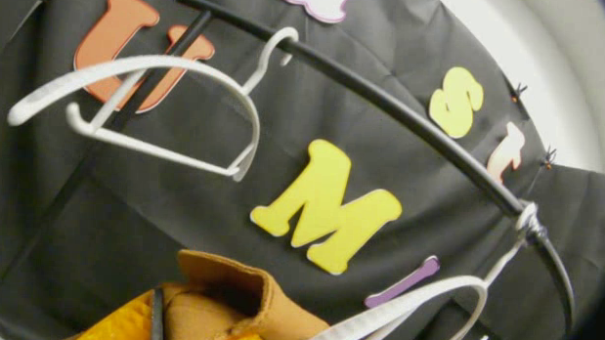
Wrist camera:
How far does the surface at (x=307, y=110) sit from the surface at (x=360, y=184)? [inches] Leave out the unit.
9.9
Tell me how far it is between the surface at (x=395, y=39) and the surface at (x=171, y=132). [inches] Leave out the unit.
26.7
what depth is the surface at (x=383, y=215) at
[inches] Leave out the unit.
32.9
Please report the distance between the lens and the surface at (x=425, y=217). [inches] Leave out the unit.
33.8
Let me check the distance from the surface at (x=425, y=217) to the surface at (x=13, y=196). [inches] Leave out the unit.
46.3
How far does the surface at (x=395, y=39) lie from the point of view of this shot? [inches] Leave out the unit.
31.4
